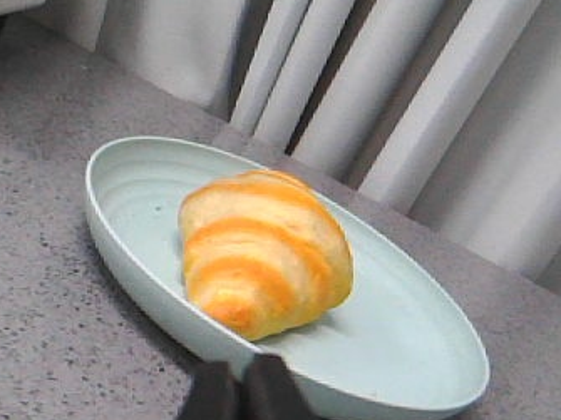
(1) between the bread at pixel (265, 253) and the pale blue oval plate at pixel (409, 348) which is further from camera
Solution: The pale blue oval plate.
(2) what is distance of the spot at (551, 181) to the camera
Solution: 634 millimeters.
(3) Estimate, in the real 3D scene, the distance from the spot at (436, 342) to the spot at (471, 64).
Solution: 260 millimeters.
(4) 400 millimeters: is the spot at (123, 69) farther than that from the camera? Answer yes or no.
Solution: Yes.
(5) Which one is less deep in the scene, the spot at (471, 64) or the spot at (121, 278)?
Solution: The spot at (121, 278).
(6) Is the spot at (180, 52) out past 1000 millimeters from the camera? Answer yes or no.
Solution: No.
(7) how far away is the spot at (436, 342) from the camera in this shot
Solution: 417 millimeters.
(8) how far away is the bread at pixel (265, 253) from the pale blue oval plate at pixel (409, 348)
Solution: 112 millimeters.
